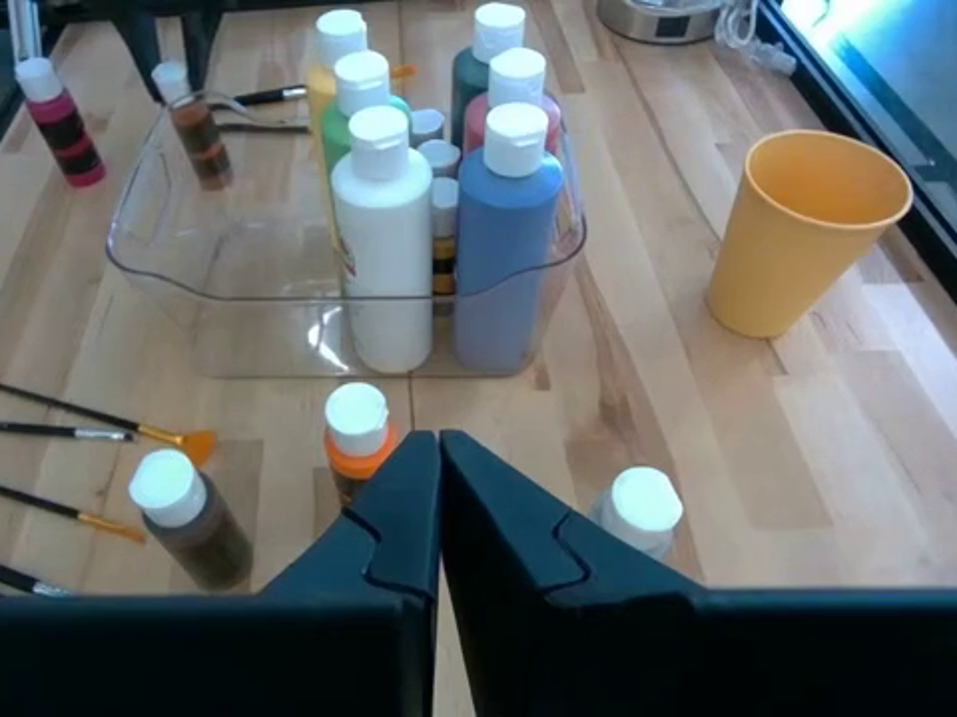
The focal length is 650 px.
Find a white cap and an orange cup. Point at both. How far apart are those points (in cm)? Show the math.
White cap: at (166, 486), depth ≈ 26.1 cm
Orange cup: at (826, 190), depth ≈ 37.4 cm
Gap across the image ≈ 37.9 cm
Depth gap = 37.4 − 26.1 = 11.3 cm
Total distance = √(gap across the image² + depth gap²) = √(37.9² + 11.3²) = 39.5 cm
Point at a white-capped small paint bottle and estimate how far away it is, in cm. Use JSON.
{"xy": [637, 510], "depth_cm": 24.4}
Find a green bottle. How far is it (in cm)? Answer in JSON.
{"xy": [361, 70], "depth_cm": 31.4}
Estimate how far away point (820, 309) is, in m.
0.421
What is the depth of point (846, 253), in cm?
33.5
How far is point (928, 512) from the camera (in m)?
0.337
